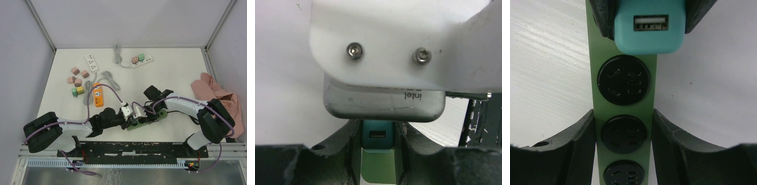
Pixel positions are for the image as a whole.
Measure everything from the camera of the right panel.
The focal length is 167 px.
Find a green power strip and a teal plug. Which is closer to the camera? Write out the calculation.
Green power strip: at (592, 65), depth ≈ 11.3 cm
Teal plug: at (649, 34), depth ≈ 6.5 cm
Depths: 6.5 < 11.3
Answer: teal plug
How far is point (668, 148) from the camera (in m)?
0.079
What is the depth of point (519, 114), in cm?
17.1
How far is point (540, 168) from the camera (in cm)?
5.1
